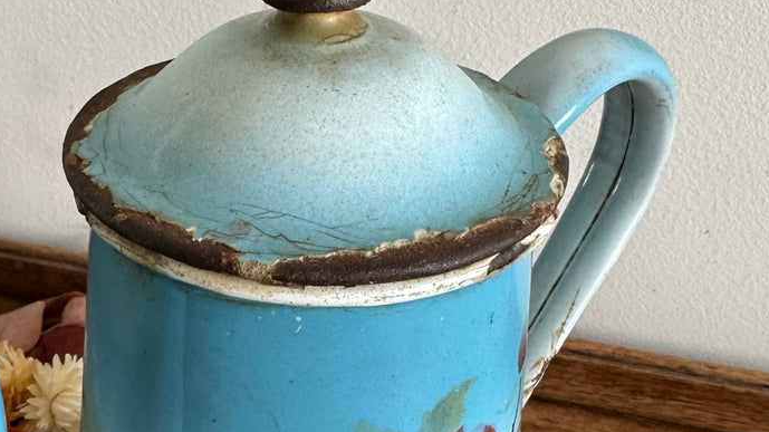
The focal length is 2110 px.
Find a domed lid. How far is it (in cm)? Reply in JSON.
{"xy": [315, 146], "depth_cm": 46.2}
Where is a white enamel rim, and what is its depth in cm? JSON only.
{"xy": [311, 293], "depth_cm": 45.7}
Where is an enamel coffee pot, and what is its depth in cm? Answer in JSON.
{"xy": [271, 428], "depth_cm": 48.2}
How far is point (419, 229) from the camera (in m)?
0.461
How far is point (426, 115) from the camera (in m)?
0.474
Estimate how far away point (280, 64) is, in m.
0.472
